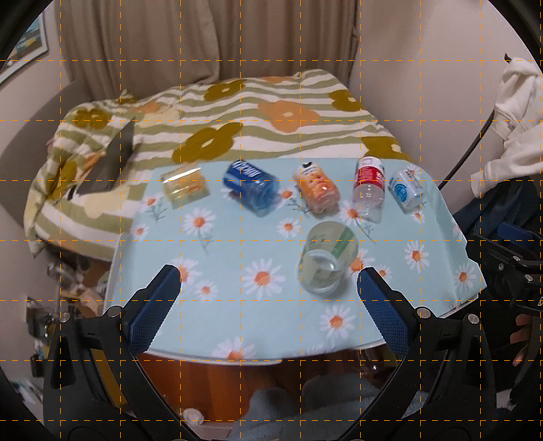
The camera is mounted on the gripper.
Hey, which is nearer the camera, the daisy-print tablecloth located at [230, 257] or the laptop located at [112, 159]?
The daisy-print tablecloth, it seems.
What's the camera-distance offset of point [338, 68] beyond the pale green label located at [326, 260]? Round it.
1.05m more distance.
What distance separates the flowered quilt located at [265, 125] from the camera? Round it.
The camera is 0.84m from the flowered quilt located at [265, 125].
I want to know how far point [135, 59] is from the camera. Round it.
That's 1.00m.
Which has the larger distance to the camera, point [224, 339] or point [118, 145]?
Point [118, 145] is more distant.
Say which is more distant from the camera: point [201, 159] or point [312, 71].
Point [312, 71], by depth.
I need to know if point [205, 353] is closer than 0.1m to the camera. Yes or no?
no
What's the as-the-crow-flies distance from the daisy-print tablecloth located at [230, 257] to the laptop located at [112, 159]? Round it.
Close to 0.68m.
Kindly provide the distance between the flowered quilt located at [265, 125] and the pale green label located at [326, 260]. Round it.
About 0.74m, straight-line.
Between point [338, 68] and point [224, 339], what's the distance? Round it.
Somewhere around 1.71m.
